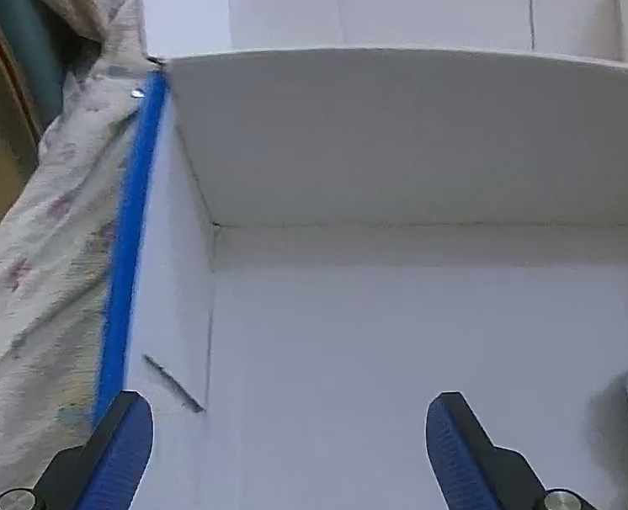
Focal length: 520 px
Estimate the distance from the camera to the spot at (419, 393).
[1] 24.6 centimeters
[2] 17.0 centimeters
[3] 35.6 centimeters
[4] 51.5 centimeters
1
Verify: the spot at (356, 50) has smaller depth from the camera than the spot at (517, 153).
[1] Yes
[2] No
1
what depth is the spot at (383, 200) at
[1] 14.8 centimeters
[2] 27.2 centimeters
2
Which is the closer of the two, the spot at (461, 14) or the spot at (593, 177)?
[1] the spot at (461, 14)
[2] the spot at (593, 177)
2
How far from the camera would you say the spot at (603, 134) is?
[1] 12.3 centimeters
[2] 22.0 centimeters
2
